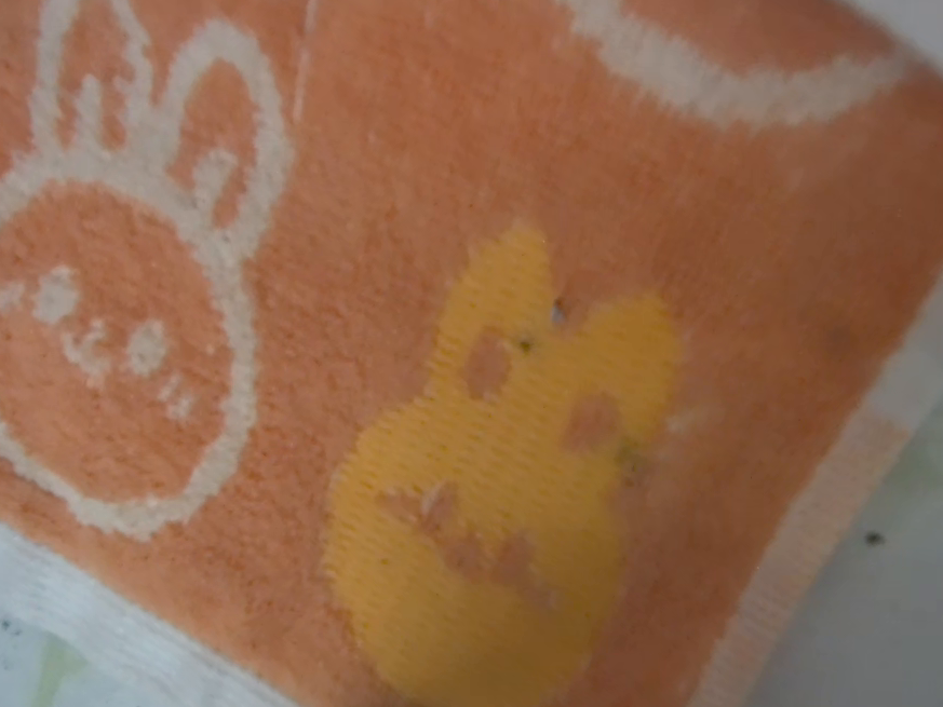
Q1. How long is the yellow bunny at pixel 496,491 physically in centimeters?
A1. Roughly 5.8 cm.

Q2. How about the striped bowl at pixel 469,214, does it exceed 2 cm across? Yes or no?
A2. I can't answer that: there isn't a striped bowl in the photo.

